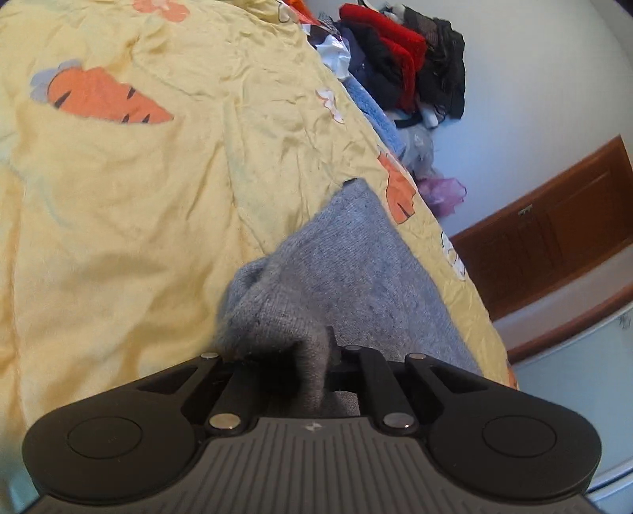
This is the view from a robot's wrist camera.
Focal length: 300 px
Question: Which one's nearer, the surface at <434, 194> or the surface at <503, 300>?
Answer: The surface at <434, 194>.

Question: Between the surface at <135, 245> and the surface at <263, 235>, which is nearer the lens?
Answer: The nearer one is the surface at <135, 245>.

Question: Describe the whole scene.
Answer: A black and grey gripper is holding a piece of grey cloth over a yellow sheet printed with orange carrots. Beyond the sheet is a pile of clothes and other items, including red and black ones. A white wall and a brown door are visible in the tilted background.

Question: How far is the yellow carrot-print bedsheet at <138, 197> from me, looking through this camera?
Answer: Roughly 119 millimeters from the viewpoint.

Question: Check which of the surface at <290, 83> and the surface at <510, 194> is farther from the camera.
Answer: It's the surface at <510, 194>.

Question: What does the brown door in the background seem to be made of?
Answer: Wood

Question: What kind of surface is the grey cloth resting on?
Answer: It is resting on what looks like a bed covered with a yellow printed sheet.

